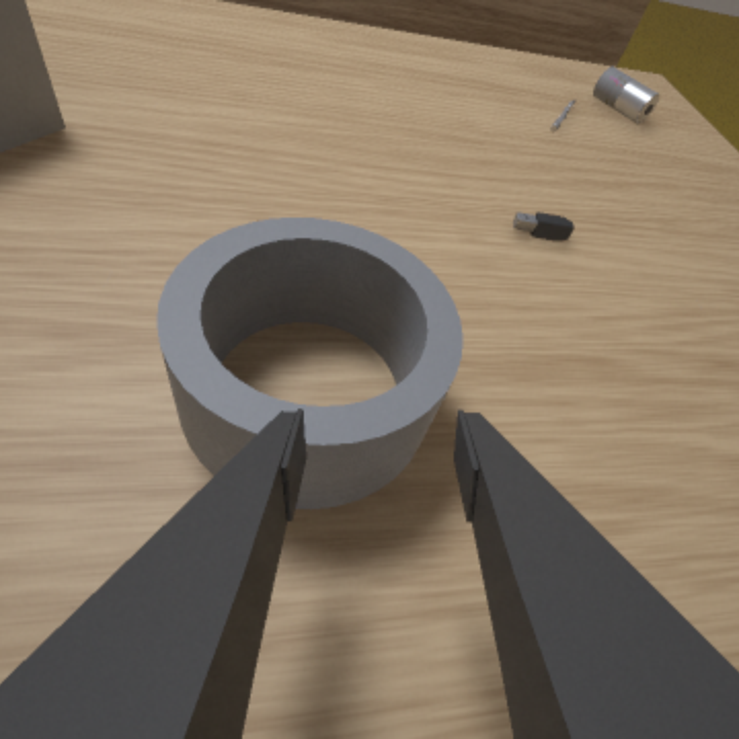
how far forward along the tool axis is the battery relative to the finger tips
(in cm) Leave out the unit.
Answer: 38.5
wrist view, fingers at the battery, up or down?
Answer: up
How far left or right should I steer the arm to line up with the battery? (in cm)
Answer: right by 21.0
